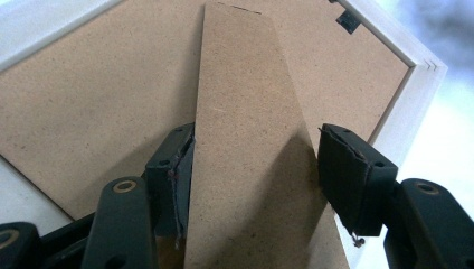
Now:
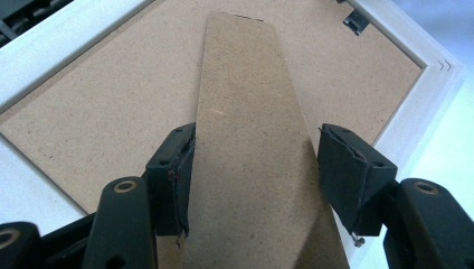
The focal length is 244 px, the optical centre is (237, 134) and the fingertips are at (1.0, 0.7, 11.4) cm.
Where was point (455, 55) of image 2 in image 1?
[439, 57]
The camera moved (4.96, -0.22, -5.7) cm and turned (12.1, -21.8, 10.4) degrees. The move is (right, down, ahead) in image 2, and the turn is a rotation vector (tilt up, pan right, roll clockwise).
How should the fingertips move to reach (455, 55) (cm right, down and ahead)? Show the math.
Same point in image 1: (439, 57)
Lens distortion: small
Without the rotation = (439, 57) rotated by (-12.1, 21.8, -10.4) degrees = (623, 25)
Parallax in x = 623 − 455 = 168 px
Pixels from centre = 623 − 237 = 386 px
Depth = (focal length × move right − pixels from centre × move ahead) / parallax = (244 × 4.96 − 386 × (-5.7)) / 168 = (1210.24 − (-2200.2)) / 168 = 3410.44 / 168 = 20.3 cm
Right of the camera ≈ 18.4 cm
Down from the camera ≈ -6.7 cm
Offset = (right, down, depth) − fingertips = (18.4, -6.7, 20.3) − (1.0, 0.7, 11.4) = (17.4, -7.4, 8.9) cm
Between the fingers? no
